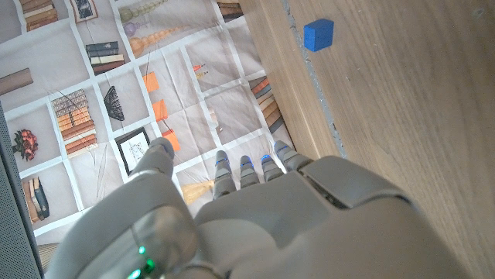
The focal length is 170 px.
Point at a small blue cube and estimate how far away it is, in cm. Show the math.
Pixel: (319, 30)
Edge pixels: (304, 35), (332, 35)
Span in pixels = 332 − 304 = 28 px
Actual span ≈ 3.4 cm
Depth = focal length × actual span ÷ span in pixels = 170 × 3.4 ÷ 28 = 20.6 cm
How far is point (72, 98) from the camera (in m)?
0.546
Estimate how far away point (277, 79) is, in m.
0.469
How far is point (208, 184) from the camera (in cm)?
51.5
